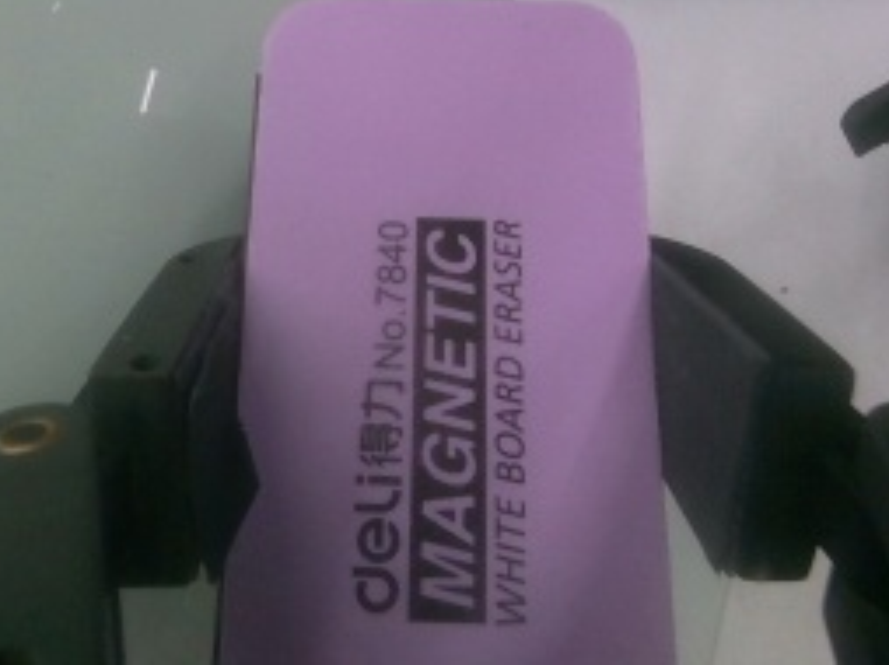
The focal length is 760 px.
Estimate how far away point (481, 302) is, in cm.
8.2
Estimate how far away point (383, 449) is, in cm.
7.8
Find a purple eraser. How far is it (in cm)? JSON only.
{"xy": [453, 537], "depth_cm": 7.7}
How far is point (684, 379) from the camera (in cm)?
7.7
